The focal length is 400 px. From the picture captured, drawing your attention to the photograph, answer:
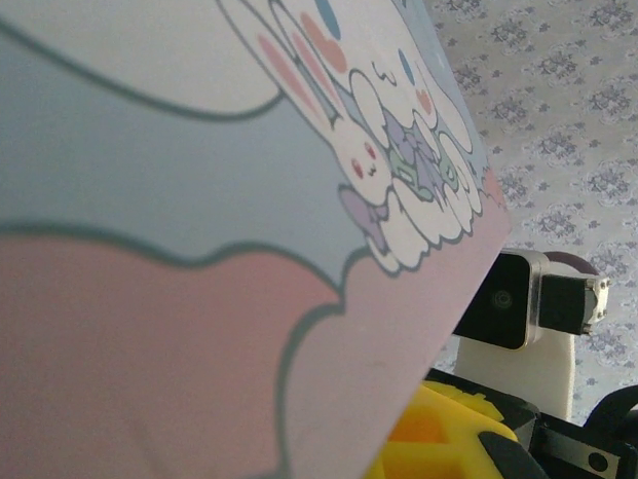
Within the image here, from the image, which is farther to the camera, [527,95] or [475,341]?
[527,95]

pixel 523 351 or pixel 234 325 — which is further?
pixel 523 351

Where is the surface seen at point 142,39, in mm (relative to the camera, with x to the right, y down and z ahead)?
(-19, -22, 44)

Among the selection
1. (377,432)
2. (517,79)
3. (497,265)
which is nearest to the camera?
(377,432)

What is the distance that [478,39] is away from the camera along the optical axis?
614mm

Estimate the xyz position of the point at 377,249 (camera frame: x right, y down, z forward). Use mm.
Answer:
(9, 2, 65)

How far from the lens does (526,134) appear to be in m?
0.597

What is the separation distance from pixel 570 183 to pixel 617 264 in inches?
5.23

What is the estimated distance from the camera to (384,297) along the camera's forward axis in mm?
62

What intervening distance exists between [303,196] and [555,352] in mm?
164

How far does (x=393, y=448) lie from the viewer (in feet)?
0.189

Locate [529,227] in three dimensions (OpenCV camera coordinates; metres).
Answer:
(0.320, -0.018, 0.603)

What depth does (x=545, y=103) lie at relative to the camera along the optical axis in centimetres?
58.5

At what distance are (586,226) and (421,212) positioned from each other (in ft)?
2.021

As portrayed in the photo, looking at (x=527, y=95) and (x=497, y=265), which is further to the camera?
(x=527, y=95)

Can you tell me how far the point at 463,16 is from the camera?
620 mm

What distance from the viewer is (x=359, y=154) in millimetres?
69

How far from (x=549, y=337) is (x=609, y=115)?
53.9 cm

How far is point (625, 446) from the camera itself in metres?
0.143

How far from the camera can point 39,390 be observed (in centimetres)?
3.0

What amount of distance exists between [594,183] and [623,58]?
0.573 ft

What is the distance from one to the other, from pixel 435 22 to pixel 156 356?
72.8 centimetres

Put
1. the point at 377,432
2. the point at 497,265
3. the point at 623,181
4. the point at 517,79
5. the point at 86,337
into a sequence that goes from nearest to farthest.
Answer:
the point at 86,337
the point at 377,432
the point at 497,265
the point at 623,181
the point at 517,79
